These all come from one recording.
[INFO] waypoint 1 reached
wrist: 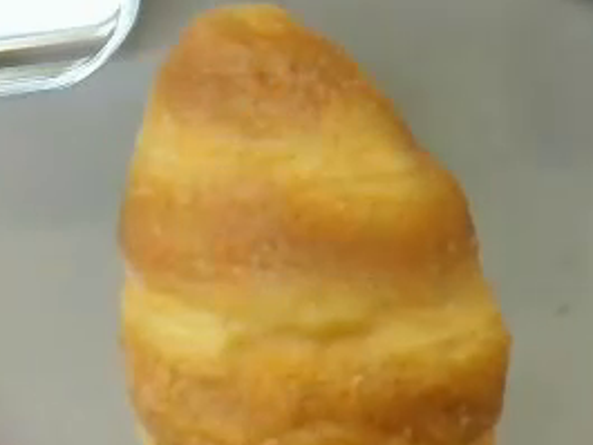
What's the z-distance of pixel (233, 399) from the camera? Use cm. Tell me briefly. Around 9 centimeters.
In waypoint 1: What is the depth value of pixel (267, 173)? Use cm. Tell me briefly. Depth: 9 centimeters.
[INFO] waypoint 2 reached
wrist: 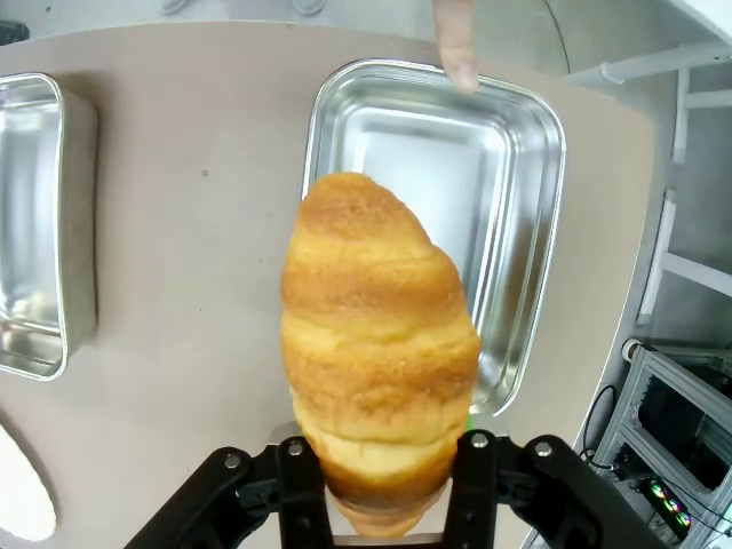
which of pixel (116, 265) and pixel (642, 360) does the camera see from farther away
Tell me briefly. pixel (642, 360)
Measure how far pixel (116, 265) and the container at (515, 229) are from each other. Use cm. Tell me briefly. approx 26 centimeters
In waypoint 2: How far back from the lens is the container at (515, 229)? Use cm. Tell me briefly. 24 centimeters from the camera.
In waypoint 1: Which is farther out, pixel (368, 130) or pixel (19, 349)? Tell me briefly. Probably pixel (19, 349).
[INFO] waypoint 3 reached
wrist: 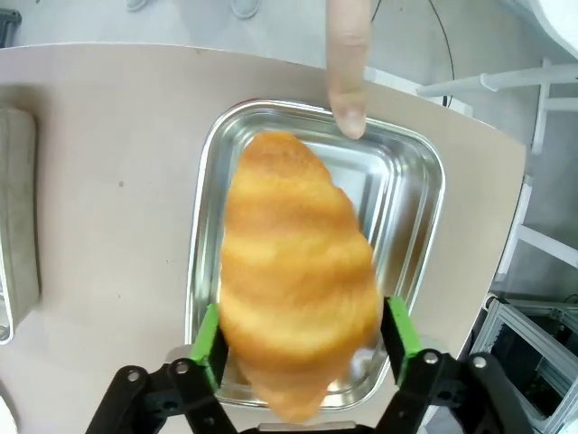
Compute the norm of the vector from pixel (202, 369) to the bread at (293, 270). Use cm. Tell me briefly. Around 4 centimeters, point to point.
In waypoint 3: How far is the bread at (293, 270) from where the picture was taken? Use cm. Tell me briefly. The camera is 10 centimeters from the bread at (293, 270).
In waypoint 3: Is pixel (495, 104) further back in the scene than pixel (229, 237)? yes
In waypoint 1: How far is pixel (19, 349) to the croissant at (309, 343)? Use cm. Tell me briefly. About 27 centimeters, straight-line.
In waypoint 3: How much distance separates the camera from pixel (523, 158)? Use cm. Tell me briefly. 22 centimeters, roughly.
